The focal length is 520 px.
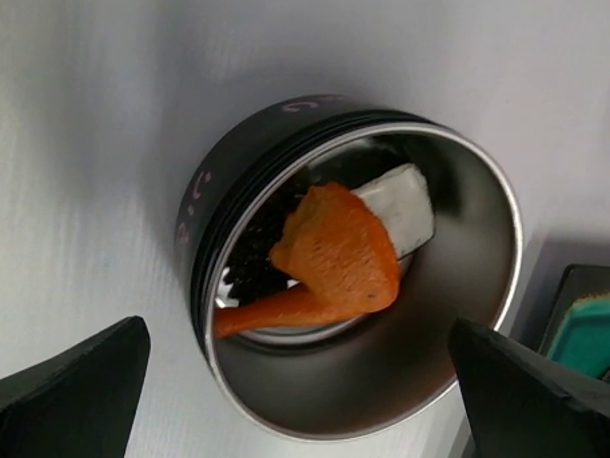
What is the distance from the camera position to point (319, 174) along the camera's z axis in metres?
0.202

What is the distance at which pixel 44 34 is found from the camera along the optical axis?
16.7cm

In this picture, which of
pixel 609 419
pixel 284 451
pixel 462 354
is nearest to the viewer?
pixel 609 419

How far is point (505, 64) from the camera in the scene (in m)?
0.235

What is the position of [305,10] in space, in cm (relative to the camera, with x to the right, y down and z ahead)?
(0.0, -7.9, 19.4)

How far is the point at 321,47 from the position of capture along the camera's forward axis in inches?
7.93

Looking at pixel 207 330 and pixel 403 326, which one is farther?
pixel 403 326

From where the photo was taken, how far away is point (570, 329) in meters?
0.308

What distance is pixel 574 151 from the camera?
0.270 metres

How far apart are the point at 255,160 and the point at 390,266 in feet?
0.213

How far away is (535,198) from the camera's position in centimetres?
27.3

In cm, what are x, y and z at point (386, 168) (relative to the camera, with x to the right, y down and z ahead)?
(3.3, -2.4, 21.3)

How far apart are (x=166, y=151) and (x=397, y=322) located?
0.124 m

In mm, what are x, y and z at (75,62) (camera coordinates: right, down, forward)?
(-75, -54, 173)

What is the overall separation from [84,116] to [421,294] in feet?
0.503

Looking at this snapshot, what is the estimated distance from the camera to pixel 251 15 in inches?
7.40

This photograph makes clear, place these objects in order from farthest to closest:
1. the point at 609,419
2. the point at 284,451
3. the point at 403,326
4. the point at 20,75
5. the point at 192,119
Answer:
the point at 284,451 > the point at 403,326 > the point at 192,119 > the point at 20,75 > the point at 609,419

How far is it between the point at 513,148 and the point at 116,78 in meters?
0.182

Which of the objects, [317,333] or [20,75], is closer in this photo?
[20,75]

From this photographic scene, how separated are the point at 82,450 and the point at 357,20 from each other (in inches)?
6.79

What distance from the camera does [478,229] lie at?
0.666ft

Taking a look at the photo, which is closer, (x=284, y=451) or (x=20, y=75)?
(x=20, y=75)

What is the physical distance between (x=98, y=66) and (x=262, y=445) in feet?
0.644
